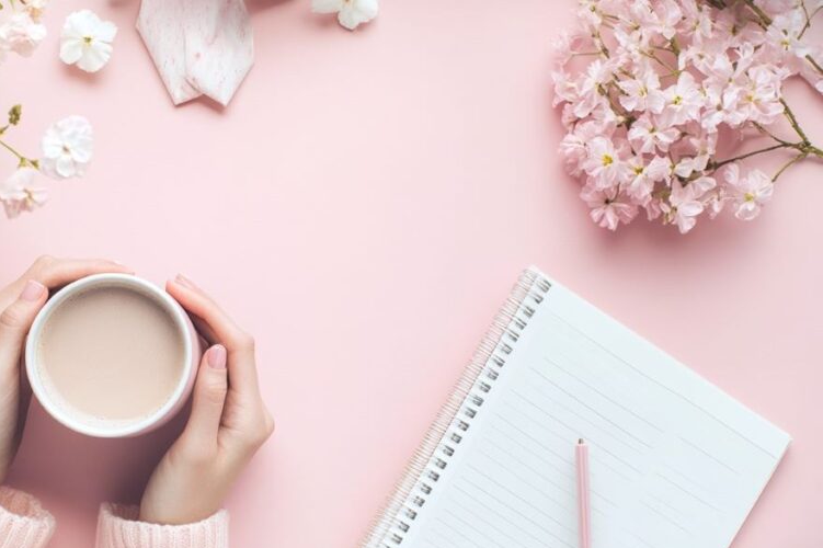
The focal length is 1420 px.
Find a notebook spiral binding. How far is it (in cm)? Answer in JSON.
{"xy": [448, 430], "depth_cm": 73.6}
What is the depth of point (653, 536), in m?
0.739
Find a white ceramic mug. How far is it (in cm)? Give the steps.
Pixel: (95, 422)
Edges: (33, 388), (195, 330)
Apparent size = sqrt((195 - 33)^2 + (388 - 330)^2) = 172 px
True size ≈ 7.7 cm
Depth = focal length * true size / apparent size = 1420 * 7.7 / 172 = 63.6 cm
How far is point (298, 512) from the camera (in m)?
0.742
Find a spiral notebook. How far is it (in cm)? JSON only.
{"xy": [527, 494], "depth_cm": 73.8}
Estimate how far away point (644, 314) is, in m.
0.755
